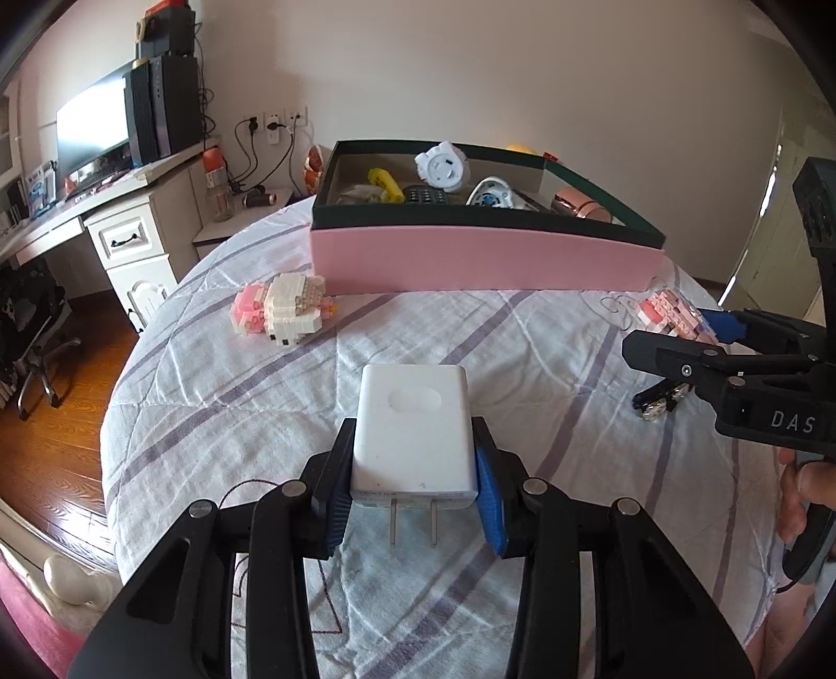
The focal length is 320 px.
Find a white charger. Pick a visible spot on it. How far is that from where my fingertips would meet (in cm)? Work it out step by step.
Where the fingertips would meet: pixel (410, 427), depth ≈ 13.1 cm
White charger: pixel (413, 434), depth ≈ 9.8 cm
Forward = object depth - fingertip depth = 9.8 - 13.1 = -3.3 cm
Right of the fingertips ≈ 0.1 cm
Down from the fingertips ≈ -0.6 cm
Straight-line distance = sqrt(forward^2 + right^2 + down^2) = sqrt((-3.3)^2 + 0.1^2 + (-0.6)^2) = 3.4 cm
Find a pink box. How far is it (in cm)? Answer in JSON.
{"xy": [358, 260], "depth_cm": 18.3}
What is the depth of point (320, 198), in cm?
18.5
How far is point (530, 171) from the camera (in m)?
0.368
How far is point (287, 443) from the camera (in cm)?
12.1
